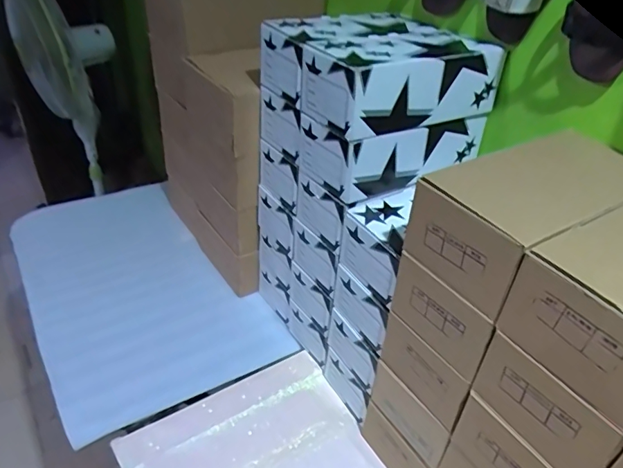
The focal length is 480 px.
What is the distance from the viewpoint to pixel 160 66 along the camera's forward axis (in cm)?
96.4

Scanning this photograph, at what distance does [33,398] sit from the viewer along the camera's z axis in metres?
1.656

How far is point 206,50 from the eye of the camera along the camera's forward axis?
0.950 m

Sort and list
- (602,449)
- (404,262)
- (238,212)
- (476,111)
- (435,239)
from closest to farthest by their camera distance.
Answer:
(602,449) < (435,239) < (404,262) < (476,111) < (238,212)

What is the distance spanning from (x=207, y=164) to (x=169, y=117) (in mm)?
128

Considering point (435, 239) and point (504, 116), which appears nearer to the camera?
point (435, 239)

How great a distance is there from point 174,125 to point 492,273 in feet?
2.653

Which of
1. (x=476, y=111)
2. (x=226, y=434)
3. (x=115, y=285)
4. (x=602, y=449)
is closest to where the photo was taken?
(x=602, y=449)

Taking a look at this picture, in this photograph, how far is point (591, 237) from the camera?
448 millimetres

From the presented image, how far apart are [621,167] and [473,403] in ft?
1.052

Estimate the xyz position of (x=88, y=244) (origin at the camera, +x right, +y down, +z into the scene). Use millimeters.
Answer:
(-571, 27, 1222)

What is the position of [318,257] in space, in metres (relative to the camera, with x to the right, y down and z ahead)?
(0.012, 0.039, 0.782)

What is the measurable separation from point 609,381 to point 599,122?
35.8 centimetres

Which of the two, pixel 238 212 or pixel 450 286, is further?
pixel 238 212

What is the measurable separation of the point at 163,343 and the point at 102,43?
1271mm

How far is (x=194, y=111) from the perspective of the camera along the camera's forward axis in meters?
0.960

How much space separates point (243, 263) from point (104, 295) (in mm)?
323

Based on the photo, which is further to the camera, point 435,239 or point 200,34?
point 200,34

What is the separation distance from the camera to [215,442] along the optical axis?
77.4cm

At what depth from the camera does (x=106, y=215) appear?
1269 mm

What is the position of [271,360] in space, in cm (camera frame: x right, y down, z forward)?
(-7.7, 24.2, 91.3)

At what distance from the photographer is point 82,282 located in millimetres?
1071

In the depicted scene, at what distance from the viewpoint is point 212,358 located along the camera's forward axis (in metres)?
0.922
